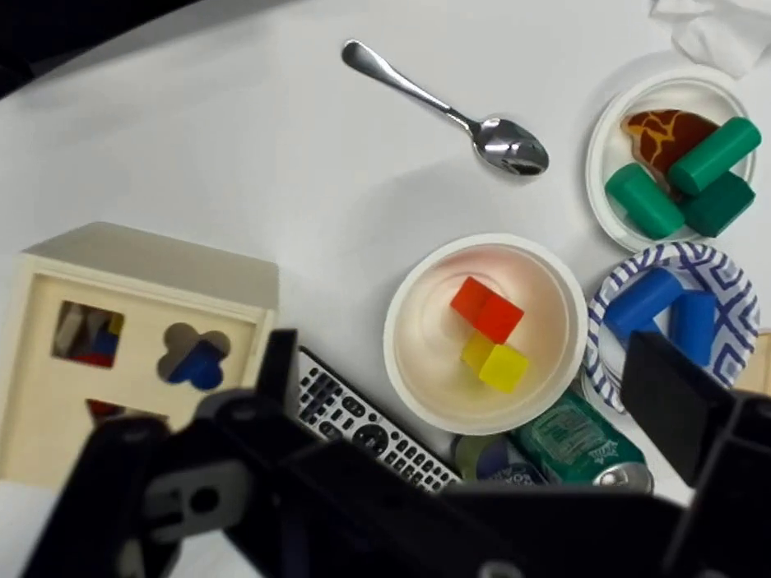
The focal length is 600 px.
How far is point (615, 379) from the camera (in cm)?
51.2
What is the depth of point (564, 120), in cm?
47.5
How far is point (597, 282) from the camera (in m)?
0.509
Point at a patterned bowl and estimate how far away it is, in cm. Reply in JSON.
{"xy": [745, 302], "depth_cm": 47.6}
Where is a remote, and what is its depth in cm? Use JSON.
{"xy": [383, 433], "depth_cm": 49.4}
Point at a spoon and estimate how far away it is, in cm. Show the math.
Position in the image: (510, 145)
Endpoints: (342, 59), (547, 167)
Size in the image = √((547 − 342)² + (167 − 59)²) = 232 px
Real size ≈ 17.4 cm
Distance = focal length × real size / size in the image = 600 × 17.4 / 232 = 45.0 cm
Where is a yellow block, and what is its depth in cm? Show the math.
Position in the image: (503, 367)
Endpoints: (483, 382), (501, 346)
Size in the image = √((501 − 483)² + (382 − 346)²) = 40 px
Real size ≈ 2.9 cm
Distance = focal length × real size / size in the image = 600 × 2.9 / 40 = 43.5 cm
